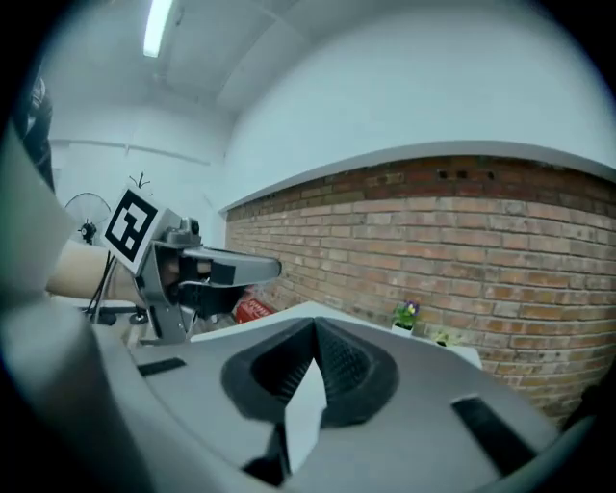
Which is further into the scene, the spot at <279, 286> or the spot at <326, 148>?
spot at <279, 286>
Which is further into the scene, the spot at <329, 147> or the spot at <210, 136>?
spot at <210, 136>
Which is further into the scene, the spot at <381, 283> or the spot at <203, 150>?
spot at <203, 150>
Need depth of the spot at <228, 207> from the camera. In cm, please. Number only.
157.9
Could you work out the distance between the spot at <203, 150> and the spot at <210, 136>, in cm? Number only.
27.1
